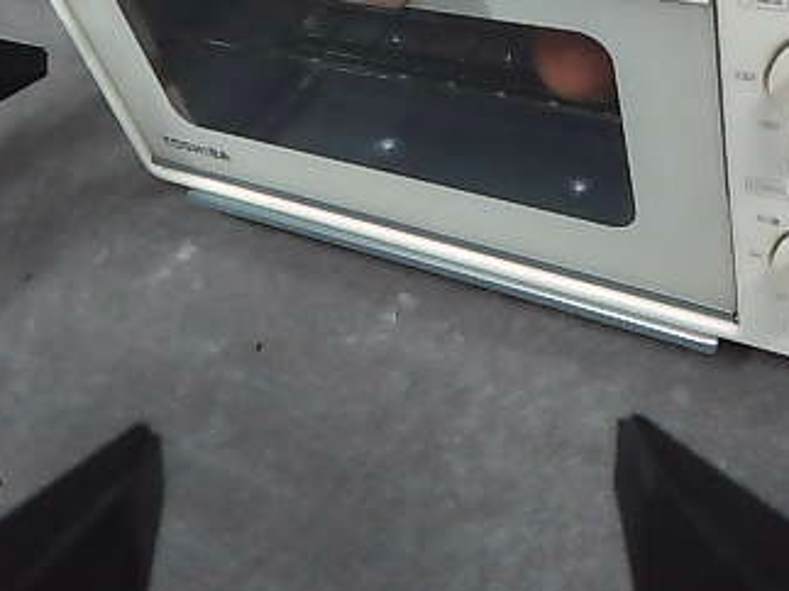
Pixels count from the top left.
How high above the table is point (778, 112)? 14.1cm
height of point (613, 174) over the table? 9.2cm
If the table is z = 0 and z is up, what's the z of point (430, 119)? 2.6cm
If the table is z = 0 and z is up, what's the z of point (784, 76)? 15.5cm
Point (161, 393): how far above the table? 0.0cm
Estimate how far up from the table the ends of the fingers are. 25.6cm
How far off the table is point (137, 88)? 8.5cm
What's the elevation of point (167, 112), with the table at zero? 7.2cm
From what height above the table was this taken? 35.9cm
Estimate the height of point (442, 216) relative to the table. 4.9cm
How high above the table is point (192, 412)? 0.0cm
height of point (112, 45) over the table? 11.1cm
